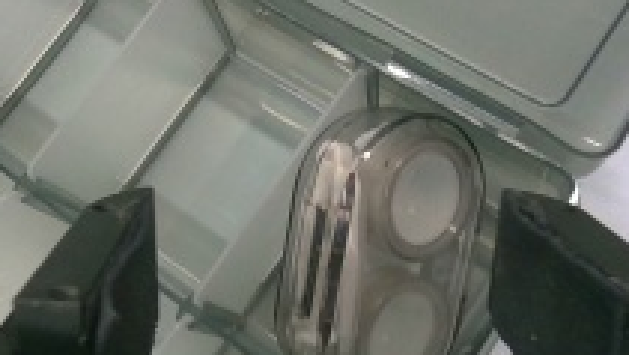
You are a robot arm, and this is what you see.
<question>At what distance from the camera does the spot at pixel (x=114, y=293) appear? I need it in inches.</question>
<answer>It's about 2.9 in away.</answer>
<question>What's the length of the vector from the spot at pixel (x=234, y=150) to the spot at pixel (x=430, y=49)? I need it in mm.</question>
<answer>About 60 mm, straight-line.</answer>
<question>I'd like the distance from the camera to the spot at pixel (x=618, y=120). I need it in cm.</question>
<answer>Looks like 16.4 cm.</answer>
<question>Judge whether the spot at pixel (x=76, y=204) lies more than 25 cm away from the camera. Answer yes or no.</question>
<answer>No.</answer>
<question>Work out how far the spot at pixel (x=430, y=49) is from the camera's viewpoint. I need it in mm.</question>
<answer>176 mm from the camera.</answer>
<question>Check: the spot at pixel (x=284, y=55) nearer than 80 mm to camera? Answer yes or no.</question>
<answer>No.</answer>
